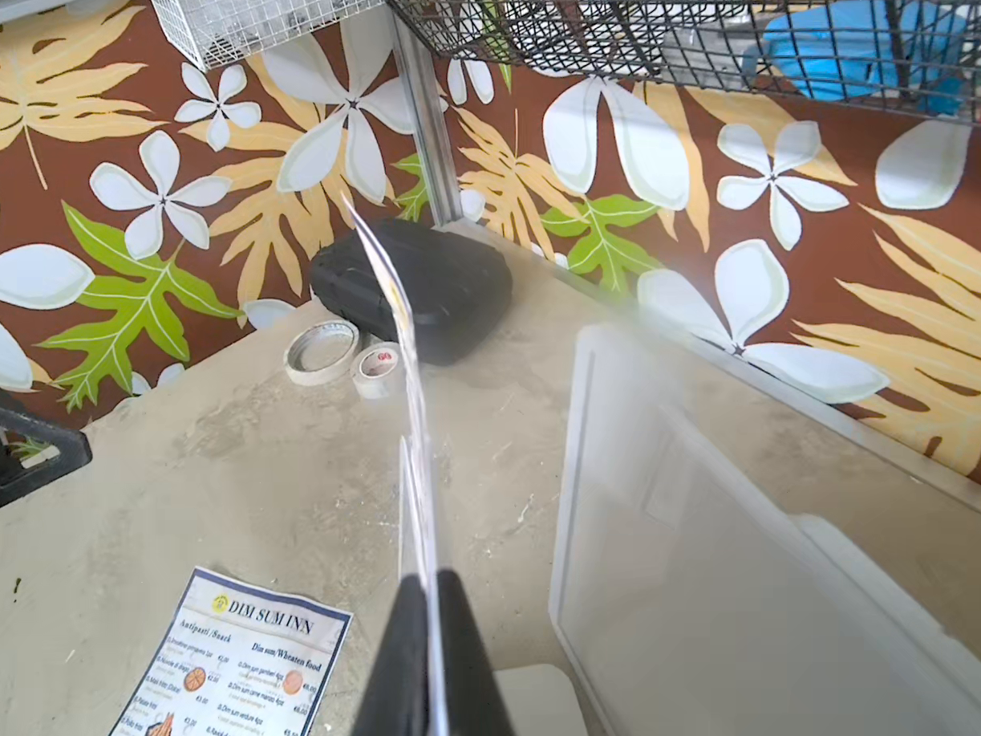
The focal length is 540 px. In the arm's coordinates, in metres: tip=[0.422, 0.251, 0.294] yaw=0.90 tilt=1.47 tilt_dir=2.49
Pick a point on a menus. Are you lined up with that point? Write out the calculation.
Menus: pixel (227, 695)
Going straight down, the gripper lands: below the picture
Offset right in the picture: about -0.202 m
Offset up in the picture: about 0.121 m
Picture right, in the arm's axes = (cos(yaw), sin(yaw)) = (cos(0.90), sin(0.90)) = (0.622, 0.783)
Picture up, in the arm's axes = (-sin(yaw), cos(yaw)) = (-0.783, 0.622)
Move = offset right * picture right + offset up * picture up = -0.202 * (0.622, 0.783) + 0.121 * (-0.783, 0.622) = (-0.220, -0.083) m
Goal = tip + move = (0.422, 0.251) + (-0.220, -0.083) = (0.202, 0.168) m
Distance to move = sqrt((-0.220)^2 + (-0.083)^2) = 0.235 m
Lined up (within 0.02 m)? 0.235 >= 0.02, so no
